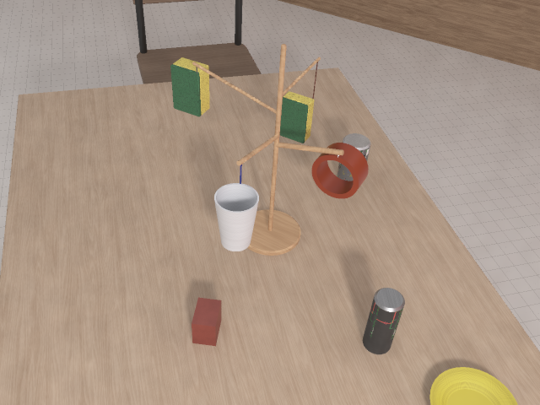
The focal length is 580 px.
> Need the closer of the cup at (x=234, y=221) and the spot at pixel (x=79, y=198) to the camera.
cup at (x=234, y=221)
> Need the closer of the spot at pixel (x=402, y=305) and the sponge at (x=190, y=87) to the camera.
spot at pixel (x=402, y=305)
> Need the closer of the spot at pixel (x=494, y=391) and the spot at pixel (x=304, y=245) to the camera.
spot at pixel (x=494, y=391)
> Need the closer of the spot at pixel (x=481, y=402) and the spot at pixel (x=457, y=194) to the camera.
spot at pixel (x=481, y=402)
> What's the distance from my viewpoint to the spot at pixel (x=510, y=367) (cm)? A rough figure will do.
106
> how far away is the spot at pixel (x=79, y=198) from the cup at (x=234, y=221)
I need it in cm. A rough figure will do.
52
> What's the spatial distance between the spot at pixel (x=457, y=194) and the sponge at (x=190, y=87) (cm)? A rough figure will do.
161
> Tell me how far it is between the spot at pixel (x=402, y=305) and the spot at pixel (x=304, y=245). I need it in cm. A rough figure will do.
33
